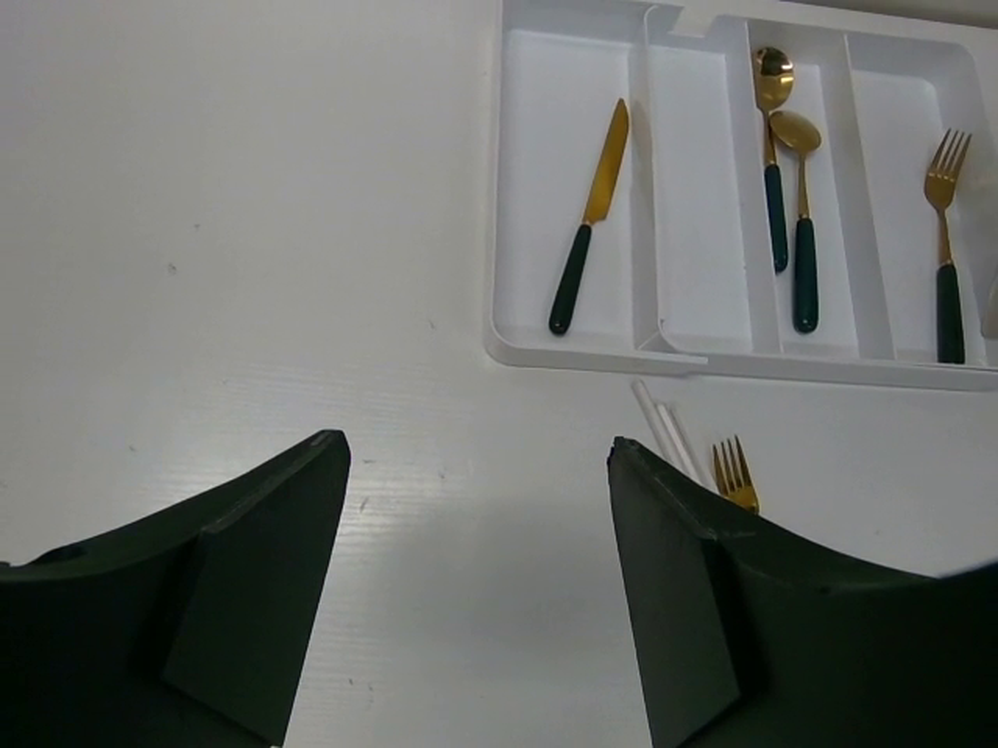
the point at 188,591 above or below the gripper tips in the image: Below
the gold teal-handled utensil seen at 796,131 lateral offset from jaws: Right: 8.9 inches
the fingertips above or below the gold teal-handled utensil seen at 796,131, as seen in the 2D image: Below
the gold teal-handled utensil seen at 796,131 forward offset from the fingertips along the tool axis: 13.9 inches
